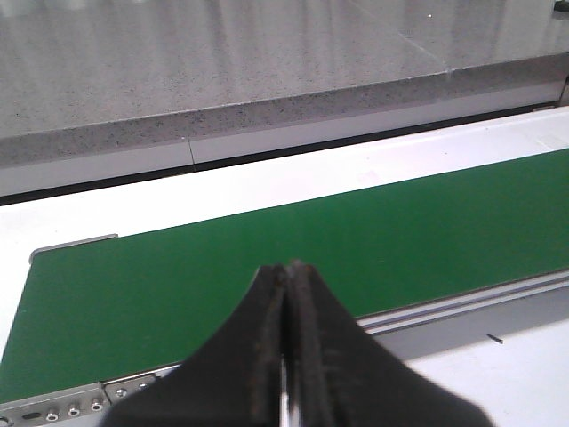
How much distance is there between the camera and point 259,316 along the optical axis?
0.264 ft

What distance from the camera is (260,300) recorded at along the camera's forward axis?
0.088 meters

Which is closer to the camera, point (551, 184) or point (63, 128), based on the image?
point (551, 184)

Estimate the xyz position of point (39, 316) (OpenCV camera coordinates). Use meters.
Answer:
(-0.194, 0.097, 0.347)

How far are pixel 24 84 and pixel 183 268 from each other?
1.543 feet

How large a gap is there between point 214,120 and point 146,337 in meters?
0.325

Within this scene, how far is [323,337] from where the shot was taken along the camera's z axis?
0.072 metres

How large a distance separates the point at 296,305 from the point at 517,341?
0.367 metres

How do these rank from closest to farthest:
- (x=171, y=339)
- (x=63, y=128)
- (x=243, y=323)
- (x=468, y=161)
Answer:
(x=243, y=323) → (x=171, y=339) → (x=63, y=128) → (x=468, y=161)

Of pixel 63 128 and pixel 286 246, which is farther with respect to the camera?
pixel 63 128

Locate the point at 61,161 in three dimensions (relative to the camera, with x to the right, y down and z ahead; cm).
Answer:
(-29.1, -4.2, 57.2)

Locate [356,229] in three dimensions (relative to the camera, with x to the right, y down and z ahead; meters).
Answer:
(0.066, 0.033, 0.404)

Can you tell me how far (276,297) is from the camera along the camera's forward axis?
3.58 inches

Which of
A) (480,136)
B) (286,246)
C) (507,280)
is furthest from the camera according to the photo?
(480,136)

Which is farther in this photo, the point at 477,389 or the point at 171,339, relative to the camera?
the point at 477,389

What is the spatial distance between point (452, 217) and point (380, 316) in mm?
134

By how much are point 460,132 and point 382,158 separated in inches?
5.56

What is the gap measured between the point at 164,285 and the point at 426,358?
0.228 metres

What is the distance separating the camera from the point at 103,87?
0.634 m

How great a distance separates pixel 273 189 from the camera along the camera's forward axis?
1.901 ft

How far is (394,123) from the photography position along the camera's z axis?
0.661m

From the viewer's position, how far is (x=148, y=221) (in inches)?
21.23

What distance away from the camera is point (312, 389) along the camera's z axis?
6.3 centimetres
